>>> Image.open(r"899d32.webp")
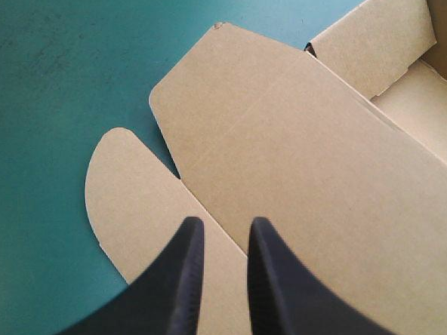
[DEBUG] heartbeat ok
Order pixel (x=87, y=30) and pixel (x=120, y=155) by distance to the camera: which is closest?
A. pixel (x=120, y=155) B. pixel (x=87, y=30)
A
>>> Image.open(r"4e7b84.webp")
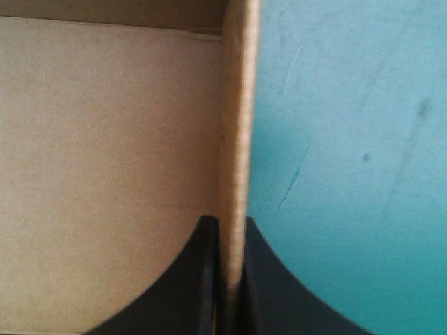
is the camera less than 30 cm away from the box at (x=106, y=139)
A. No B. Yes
B
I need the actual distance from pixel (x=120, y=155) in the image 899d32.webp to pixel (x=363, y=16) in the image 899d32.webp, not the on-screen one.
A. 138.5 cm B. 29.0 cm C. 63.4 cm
B
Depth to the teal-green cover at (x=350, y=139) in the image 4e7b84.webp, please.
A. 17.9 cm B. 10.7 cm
A
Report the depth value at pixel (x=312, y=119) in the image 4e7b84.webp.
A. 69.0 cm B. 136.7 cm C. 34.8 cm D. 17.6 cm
D
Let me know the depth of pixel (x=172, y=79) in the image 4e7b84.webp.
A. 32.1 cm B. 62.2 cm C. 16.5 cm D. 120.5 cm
C
